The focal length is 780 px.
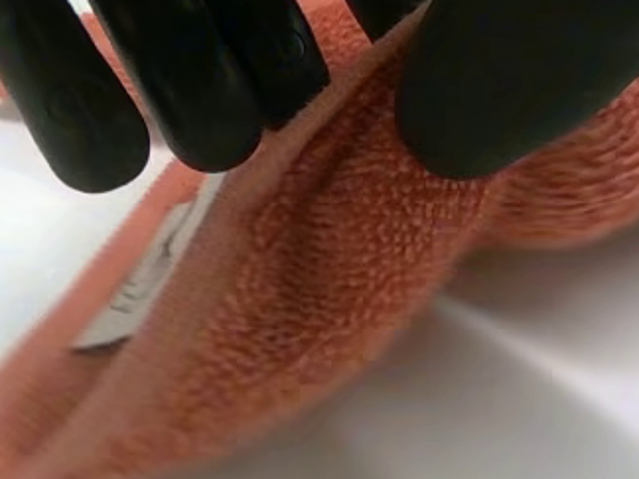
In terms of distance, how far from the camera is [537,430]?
0.134 meters

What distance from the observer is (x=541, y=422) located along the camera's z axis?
0.442 ft

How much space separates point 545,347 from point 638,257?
0.094 feet

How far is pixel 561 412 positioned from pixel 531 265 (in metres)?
0.038

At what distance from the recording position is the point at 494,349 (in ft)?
0.492

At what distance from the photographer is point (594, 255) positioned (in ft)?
0.524

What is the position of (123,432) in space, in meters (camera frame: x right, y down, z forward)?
(-0.035, 0.035, 0.142)

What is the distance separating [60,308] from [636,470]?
14.5 centimetres

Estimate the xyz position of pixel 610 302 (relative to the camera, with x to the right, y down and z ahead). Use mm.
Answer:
(55, 12, 149)

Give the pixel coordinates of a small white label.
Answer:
[139,292]

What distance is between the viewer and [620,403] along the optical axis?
0.434 ft

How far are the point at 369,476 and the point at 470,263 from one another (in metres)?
0.054

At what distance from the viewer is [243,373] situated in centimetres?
13.6

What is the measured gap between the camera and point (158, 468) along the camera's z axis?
14.4 centimetres

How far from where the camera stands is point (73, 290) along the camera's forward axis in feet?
0.691
